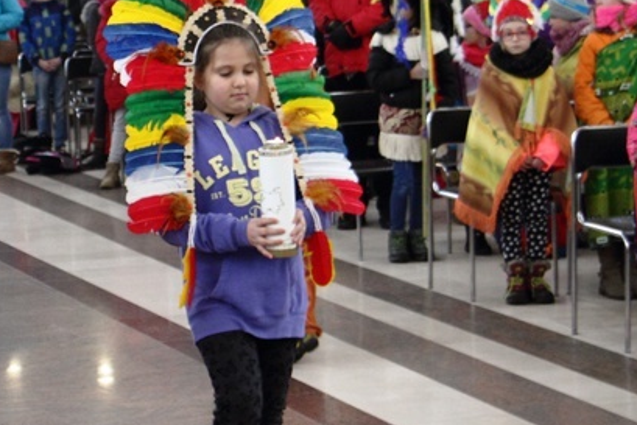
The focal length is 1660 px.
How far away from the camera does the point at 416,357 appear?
6.93 meters

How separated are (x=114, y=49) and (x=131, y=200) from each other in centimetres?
43

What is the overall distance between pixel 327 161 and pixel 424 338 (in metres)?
2.80

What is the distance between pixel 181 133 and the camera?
4.44 meters

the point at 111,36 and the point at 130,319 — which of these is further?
the point at 130,319

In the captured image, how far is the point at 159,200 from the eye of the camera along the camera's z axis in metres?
4.42

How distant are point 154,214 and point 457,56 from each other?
4.87 meters

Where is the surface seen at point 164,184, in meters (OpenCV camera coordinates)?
(-0.41, -0.07, 4.43)

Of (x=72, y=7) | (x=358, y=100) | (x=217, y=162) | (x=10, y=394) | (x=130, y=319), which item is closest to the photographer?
(x=217, y=162)

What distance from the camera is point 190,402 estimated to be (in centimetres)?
623

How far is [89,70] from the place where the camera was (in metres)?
13.3

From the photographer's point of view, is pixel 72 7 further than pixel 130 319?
Yes

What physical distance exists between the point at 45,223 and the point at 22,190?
1.50 meters

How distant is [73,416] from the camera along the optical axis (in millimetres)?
6066

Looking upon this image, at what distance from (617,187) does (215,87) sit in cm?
396

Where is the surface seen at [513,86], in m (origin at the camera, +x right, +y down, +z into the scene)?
(0.92, -0.60, 7.89)

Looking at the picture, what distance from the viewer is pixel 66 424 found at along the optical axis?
19.5 feet

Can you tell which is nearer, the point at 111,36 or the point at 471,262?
the point at 111,36

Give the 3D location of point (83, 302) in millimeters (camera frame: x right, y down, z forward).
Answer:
(-1152, 443, 8120)

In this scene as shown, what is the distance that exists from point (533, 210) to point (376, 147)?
2.31m

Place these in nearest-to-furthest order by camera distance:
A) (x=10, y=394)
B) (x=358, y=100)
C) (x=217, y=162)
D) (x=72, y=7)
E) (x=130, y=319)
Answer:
(x=217, y=162), (x=10, y=394), (x=130, y=319), (x=358, y=100), (x=72, y=7)

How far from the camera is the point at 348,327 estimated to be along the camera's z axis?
7.49 metres

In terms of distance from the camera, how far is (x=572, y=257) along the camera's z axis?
7338 millimetres
